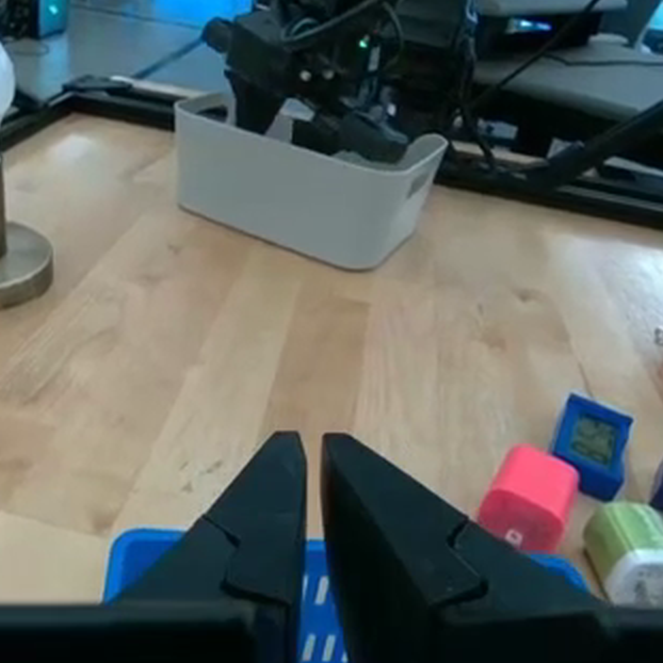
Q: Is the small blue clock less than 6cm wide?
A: Yep.
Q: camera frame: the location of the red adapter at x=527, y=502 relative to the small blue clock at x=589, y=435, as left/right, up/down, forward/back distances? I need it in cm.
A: 6.6 to the left, 1.7 down, 7.9 back
